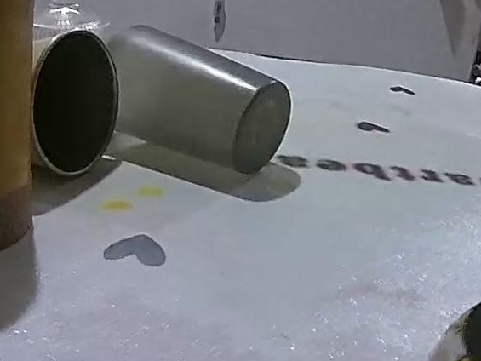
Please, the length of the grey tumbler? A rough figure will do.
4 in.
